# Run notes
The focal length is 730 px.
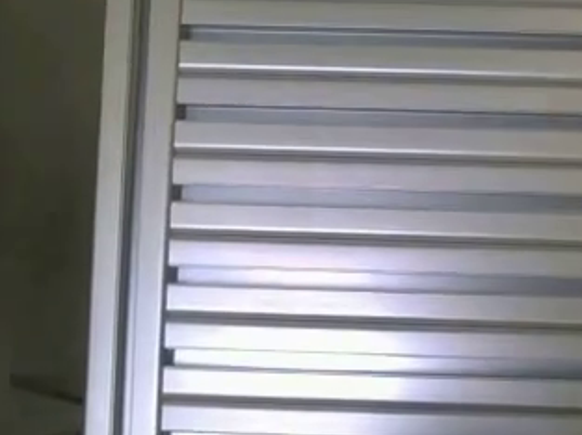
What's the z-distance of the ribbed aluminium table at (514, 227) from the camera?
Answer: Approx. 34.0 cm.
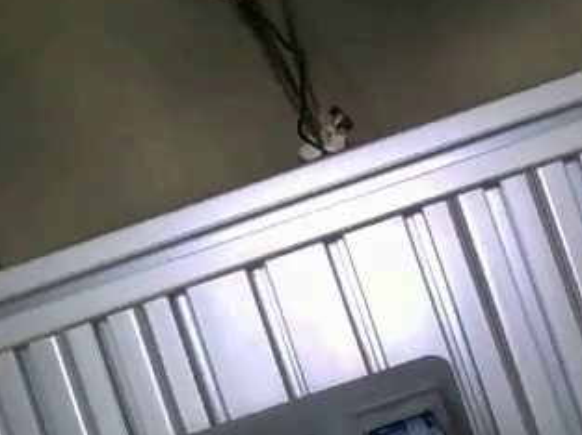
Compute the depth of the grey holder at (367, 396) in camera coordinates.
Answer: Approx. 32.8 cm.
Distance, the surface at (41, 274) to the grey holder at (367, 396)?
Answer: Approx. 16.6 cm.
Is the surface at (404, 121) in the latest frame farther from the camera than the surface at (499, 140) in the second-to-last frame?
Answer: Yes.
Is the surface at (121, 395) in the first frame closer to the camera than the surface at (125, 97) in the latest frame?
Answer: Yes.
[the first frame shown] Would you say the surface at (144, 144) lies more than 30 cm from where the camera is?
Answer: Yes.
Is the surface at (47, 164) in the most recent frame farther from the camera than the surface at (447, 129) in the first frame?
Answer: Yes.
